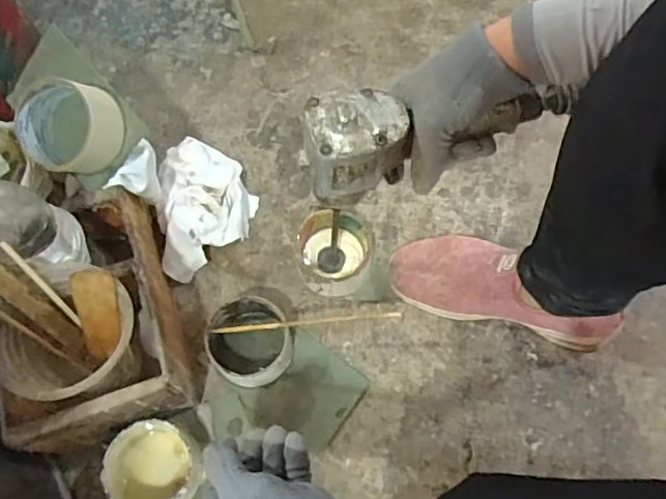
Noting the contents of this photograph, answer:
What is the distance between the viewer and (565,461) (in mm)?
566

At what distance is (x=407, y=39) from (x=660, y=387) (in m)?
0.52

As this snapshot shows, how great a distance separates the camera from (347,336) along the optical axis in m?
0.62

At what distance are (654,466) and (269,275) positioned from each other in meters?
0.44

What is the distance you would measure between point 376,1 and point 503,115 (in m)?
0.48

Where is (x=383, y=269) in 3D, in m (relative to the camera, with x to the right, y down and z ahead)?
(0.057, 0.023, 0.650)

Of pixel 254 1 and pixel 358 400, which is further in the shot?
pixel 254 1

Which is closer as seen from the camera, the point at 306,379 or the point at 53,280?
the point at 53,280

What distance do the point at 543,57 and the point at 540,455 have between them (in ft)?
1.29

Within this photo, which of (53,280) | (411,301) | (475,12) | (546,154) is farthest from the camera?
(475,12)

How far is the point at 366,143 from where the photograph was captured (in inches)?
15.13

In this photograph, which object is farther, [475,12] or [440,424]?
[475,12]

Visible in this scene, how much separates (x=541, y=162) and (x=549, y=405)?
28.8 cm

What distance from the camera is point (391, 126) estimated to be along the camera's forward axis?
0.39 metres

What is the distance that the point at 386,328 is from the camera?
62.4cm

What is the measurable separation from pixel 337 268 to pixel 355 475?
21.7 centimetres

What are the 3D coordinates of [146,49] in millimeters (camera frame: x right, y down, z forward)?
(-258, -277, 801)

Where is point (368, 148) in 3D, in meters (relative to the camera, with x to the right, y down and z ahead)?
(0.023, -0.067, 0.385)

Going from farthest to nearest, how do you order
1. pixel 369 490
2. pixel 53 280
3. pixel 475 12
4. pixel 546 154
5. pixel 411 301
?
1. pixel 475 12
2. pixel 546 154
3. pixel 411 301
4. pixel 369 490
5. pixel 53 280

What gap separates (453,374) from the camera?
0.60 m

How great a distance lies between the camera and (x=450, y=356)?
61.1 cm

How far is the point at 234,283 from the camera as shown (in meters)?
0.66

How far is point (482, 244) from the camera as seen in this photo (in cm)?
61.6
